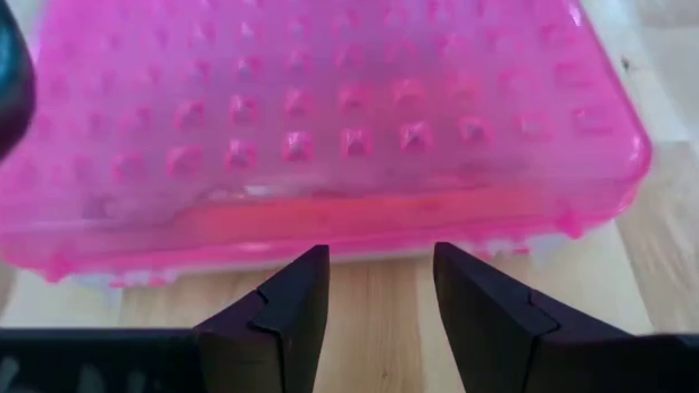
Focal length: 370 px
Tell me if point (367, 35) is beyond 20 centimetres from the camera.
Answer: No
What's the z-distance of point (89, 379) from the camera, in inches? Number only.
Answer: 1.4
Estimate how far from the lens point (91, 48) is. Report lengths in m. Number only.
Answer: 0.128
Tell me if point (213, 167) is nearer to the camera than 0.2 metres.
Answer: Yes
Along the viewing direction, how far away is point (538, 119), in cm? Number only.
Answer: 10.6
